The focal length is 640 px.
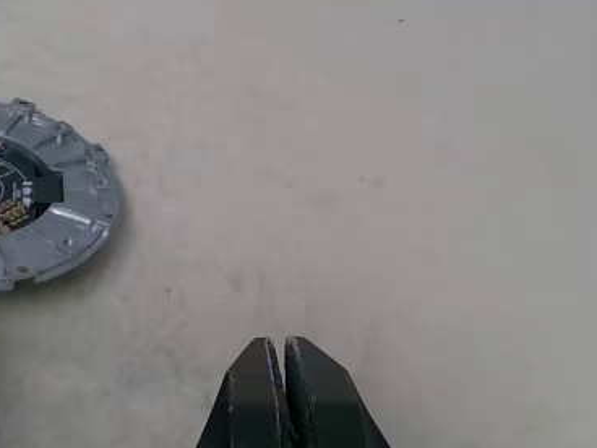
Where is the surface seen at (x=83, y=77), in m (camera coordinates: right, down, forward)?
(-0.071, -0.049, 0.206)

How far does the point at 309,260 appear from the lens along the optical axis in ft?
0.603

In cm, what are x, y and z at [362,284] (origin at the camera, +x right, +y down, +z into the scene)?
(1.8, 1.7, 18.4)

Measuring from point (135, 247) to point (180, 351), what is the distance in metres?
0.033

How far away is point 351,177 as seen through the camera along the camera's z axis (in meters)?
0.211

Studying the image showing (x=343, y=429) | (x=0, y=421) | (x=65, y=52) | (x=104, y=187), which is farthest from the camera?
(x=65, y=52)

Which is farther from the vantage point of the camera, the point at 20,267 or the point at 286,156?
the point at 286,156

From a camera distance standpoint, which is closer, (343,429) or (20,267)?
(343,429)

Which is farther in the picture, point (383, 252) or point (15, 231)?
point (383, 252)

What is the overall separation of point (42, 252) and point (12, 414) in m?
0.037

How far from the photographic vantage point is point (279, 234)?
0.186 metres

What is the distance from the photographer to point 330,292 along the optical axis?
0.179 metres

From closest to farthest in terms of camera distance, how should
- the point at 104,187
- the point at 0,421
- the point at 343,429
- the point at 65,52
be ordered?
the point at 343,429 → the point at 0,421 → the point at 104,187 → the point at 65,52

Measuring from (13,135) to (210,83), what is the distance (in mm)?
75

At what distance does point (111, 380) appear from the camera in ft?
0.467

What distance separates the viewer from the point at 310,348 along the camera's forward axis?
0.296ft

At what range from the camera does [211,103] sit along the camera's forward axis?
21.5cm

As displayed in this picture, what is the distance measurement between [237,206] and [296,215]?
0.018 m

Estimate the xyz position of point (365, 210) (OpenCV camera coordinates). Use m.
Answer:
(0.020, -0.004, 0.204)

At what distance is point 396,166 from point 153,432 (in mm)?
124

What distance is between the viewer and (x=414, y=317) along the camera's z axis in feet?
0.597

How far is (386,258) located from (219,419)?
124 millimetres

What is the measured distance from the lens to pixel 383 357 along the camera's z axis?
170 millimetres
